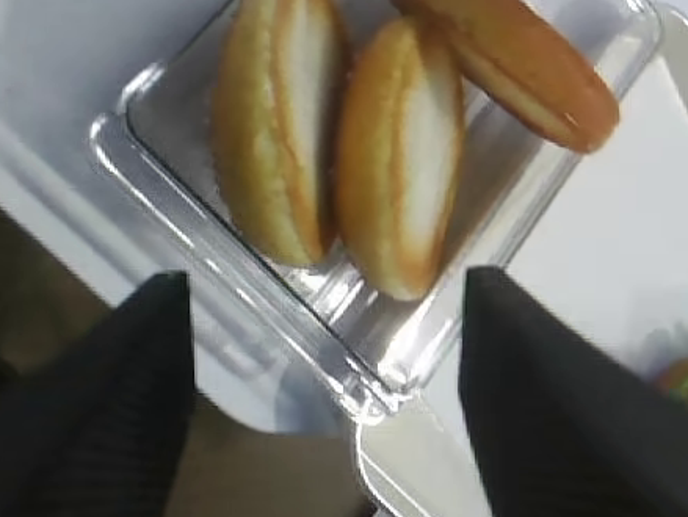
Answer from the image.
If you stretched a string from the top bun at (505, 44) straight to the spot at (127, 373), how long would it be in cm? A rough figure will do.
18 centimetres.
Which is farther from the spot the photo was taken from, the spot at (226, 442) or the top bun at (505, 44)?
The spot at (226, 442).
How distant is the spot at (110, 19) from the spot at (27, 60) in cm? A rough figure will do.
3 centimetres.
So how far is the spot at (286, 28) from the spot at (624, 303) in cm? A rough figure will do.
24 centimetres.
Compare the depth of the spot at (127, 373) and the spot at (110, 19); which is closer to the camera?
The spot at (127, 373).
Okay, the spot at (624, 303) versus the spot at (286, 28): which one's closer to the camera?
The spot at (286, 28).
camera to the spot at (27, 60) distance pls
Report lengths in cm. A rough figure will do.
24 centimetres.
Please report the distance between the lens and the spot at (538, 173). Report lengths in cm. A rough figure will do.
30 centimetres.
